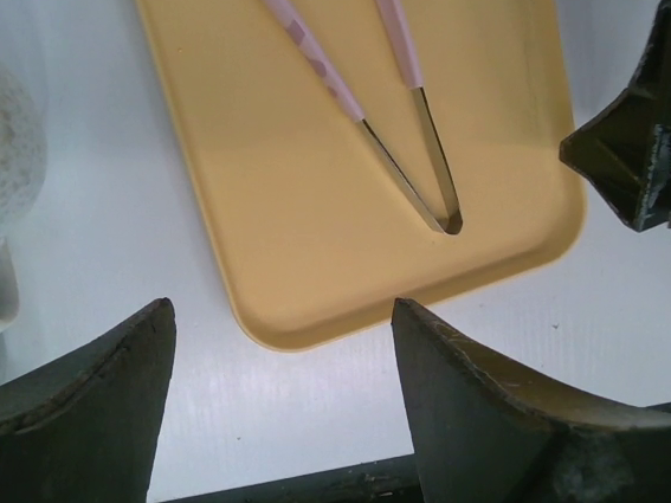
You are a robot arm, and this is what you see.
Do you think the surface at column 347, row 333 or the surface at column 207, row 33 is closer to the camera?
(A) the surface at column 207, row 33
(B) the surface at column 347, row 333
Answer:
A
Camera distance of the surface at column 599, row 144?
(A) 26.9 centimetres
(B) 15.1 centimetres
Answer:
A
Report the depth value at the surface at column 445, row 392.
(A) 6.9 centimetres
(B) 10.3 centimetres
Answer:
B
